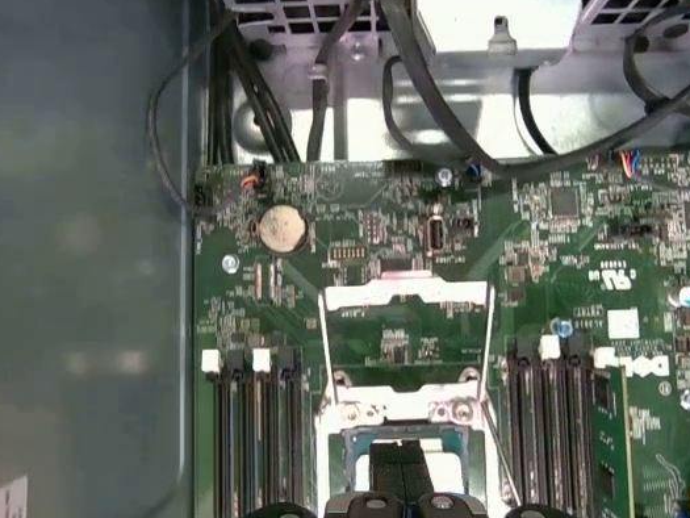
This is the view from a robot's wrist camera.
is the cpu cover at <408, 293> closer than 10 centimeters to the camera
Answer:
nope
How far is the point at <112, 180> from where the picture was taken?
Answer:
Its depth is about 16.9 centimeters.
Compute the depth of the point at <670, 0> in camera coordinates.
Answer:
I'd say 21.4 centimeters.
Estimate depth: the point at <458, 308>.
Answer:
About 22.2 centimeters from the camera.
